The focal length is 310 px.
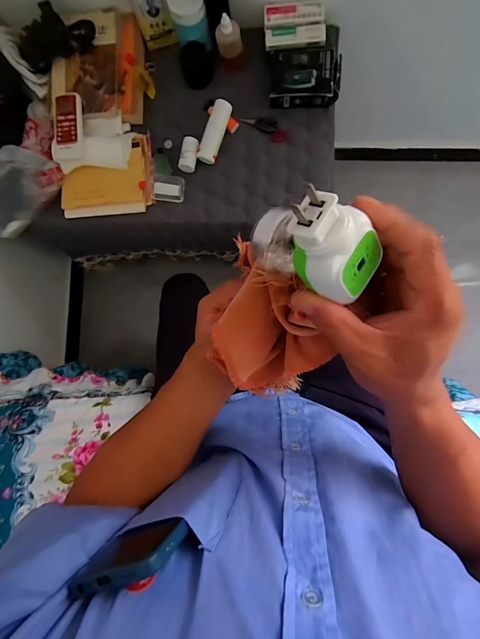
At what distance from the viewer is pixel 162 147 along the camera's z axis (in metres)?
0.664

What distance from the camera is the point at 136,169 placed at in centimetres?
65.9

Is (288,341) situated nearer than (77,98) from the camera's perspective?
Yes

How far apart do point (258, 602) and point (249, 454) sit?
0.137 meters

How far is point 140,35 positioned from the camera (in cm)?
64.8

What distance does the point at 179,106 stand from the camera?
26.25 inches

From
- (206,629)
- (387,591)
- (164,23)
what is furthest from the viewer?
(164,23)

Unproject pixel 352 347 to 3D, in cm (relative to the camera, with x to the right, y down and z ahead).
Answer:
(7.7, 1.9, 21.5)

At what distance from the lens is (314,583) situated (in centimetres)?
20.0

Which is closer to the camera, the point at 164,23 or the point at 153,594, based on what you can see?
the point at 153,594

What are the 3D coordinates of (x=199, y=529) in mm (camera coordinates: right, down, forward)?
(-29, 151, 225)

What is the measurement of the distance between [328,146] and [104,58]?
491 mm

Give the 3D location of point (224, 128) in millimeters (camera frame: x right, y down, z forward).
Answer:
(-31, -387, 635)

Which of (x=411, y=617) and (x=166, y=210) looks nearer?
(x=411, y=617)

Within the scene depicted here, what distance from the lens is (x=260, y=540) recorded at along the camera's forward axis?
0.731 ft

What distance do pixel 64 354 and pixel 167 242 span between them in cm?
70.4

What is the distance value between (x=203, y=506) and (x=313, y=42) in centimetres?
80.7

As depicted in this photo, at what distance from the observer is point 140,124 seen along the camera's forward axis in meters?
0.679

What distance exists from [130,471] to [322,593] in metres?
0.218

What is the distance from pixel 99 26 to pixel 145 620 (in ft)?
3.013

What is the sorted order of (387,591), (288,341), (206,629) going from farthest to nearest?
(288,341), (387,591), (206,629)

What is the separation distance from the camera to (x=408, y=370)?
20.7 centimetres

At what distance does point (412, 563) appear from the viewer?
0.217 meters
